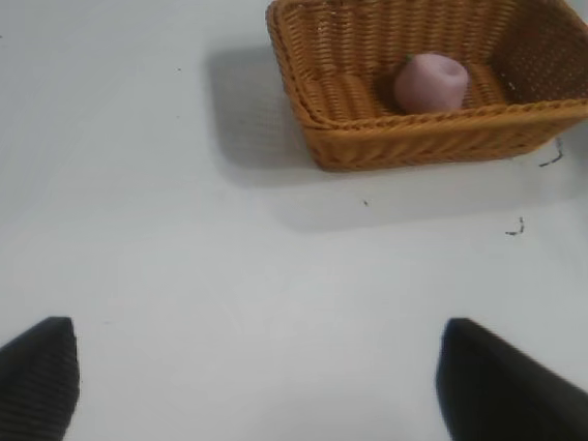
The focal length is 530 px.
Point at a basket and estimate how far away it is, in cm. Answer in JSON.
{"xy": [391, 134], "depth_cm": 37.1}
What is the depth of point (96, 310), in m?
0.363
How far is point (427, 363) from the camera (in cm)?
34.4
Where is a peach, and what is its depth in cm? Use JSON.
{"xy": [429, 83], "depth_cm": 44.1}
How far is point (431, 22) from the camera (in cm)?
48.7
